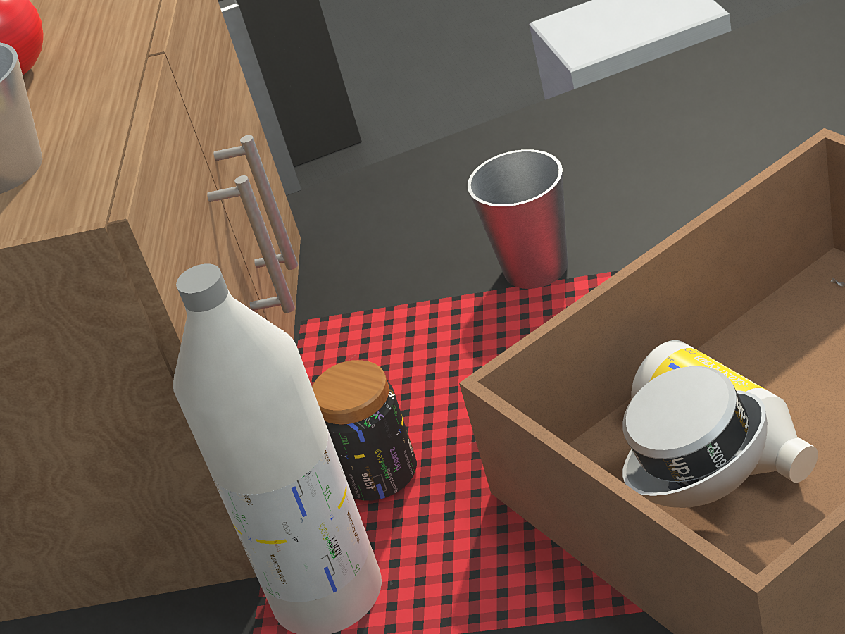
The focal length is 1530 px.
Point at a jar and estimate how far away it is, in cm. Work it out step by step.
Location: (366, 429)
Opposite edges: (342, 362), (392, 494)
Span in the image = sqrt((392 - 342)^2 + (494 - 362)^2) = 141 px
Real span: about 11.4 cm
Distance from the camera = focal length * real span / span in the image = 1530 * 11.4 / 141 = 123.7 cm
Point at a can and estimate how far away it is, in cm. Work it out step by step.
Location: (686, 423)
Opposite edges: (632, 450), (739, 397)
Span in the image = sqrt((739 - 632)^2 + (450 - 397)^2) = 119 px
Real span: about 8.3 cm
Distance from the camera = focal length * real span / span in the image = 1530 * 8.3 / 119 = 106.7 cm
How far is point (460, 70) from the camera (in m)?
3.41
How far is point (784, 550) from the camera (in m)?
1.10
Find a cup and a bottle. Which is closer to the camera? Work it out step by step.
Cup: at (525, 224), depth: about 134.5 cm
Bottle: at (272, 460), depth: about 103.0 cm
Comparison: 103.0 < 134.5
Closer: bottle
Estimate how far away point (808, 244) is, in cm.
132.0
